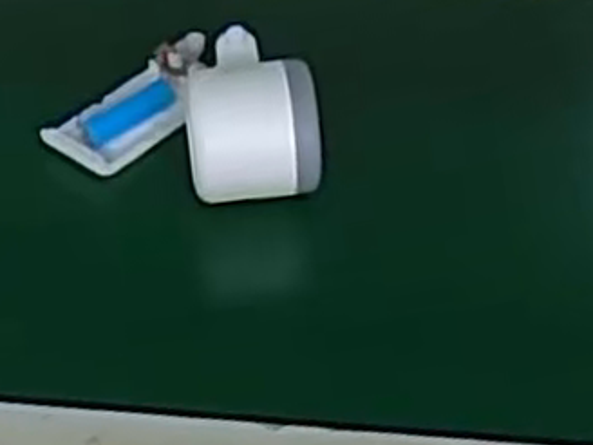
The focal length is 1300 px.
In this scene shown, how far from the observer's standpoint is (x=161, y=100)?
0.62 m

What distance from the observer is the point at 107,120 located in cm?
60.4

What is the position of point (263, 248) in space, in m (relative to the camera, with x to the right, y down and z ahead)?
(-0.015, 0.012, 0.597)

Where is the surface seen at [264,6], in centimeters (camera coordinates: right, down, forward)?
(-2.2, -15.0, 90.7)

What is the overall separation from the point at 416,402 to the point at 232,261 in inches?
15.08

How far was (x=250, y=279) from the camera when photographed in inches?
23.58

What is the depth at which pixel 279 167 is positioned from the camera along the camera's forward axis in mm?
545

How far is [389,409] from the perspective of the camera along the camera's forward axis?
944 mm

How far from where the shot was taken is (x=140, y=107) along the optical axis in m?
0.61

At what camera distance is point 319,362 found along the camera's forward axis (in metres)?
0.94

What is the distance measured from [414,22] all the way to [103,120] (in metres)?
0.37

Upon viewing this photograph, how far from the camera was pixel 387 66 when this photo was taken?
3.028 feet

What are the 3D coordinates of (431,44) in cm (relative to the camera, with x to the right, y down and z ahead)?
(9.5, -12.5, 92.2)

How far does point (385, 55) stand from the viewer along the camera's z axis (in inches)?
36.26

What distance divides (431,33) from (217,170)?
40.6cm
